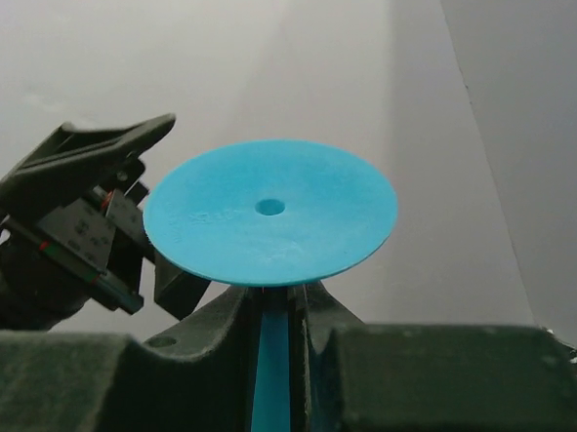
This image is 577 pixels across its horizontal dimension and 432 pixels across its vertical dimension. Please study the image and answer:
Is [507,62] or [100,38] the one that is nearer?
[100,38]

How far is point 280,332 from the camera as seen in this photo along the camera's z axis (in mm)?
113

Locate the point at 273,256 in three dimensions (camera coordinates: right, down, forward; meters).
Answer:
(-0.004, 0.010, 0.098)

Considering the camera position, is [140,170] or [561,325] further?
[561,325]

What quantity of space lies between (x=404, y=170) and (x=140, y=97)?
43.7cm

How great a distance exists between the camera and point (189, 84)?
560 mm

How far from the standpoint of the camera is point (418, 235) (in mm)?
683

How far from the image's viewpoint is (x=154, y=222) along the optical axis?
106 millimetres

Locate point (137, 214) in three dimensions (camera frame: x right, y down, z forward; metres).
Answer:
(-0.106, -0.001, 0.270)

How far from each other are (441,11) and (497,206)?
1.218ft

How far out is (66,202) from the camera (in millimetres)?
178

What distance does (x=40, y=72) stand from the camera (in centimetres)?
50.9

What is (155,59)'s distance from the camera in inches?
21.48

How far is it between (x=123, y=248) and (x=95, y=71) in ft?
1.291

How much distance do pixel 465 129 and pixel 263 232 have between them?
69.8cm

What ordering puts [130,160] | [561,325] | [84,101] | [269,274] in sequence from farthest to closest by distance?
[561,325] → [84,101] → [130,160] → [269,274]

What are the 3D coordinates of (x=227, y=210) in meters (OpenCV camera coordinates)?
(-0.017, -0.002, 0.111)

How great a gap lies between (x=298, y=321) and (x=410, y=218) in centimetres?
62.5

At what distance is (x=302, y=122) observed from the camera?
61.1cm

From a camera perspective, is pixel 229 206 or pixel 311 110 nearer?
pixel 229 206

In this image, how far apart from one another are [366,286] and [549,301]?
1.249 ft

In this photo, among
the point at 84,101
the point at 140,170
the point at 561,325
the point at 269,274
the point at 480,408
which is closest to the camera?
the point at 480,408

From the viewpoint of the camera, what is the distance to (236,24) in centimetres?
57.3
